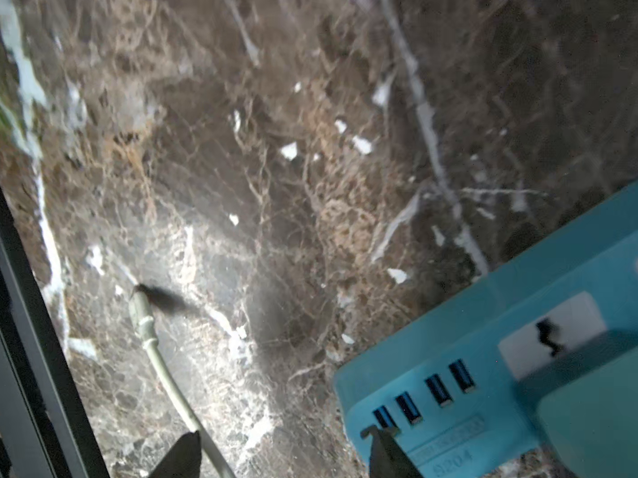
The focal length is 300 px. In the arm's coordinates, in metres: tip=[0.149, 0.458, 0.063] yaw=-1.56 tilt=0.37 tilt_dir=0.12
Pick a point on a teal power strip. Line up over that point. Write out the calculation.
Teal power strip: at (431, 385)
Spot straight below the gripper: (285, 379)
Gap right in the image ≈ 0.053 m
Gap up in the image ≈ 0.012 m
Image right, in the arm's axes = (cos(yaw), sin(yaw)) = (cos(-1.56), sin(-1.56)) = (0.011, -1.000)
Image up, in the arm's axes = (-sin(yaw), cos(yaw)) = (1.000, 0.011)
Move = gap right × image right + gap up × image up = 0.053 × (0.011, -1.000) + 0.012 × (1.000, 0.011) = (0.013, -0.053) m
Target = tip + move = (0.149, 0.458) + (0.013, -0.053) = (0.162, 0.405) m
Distance to move = √(0.013² + (-0.053)²) = 0.055 m
Lined up to begin with (within 0.02 m)? 0.055 ≥ 0.02, so no
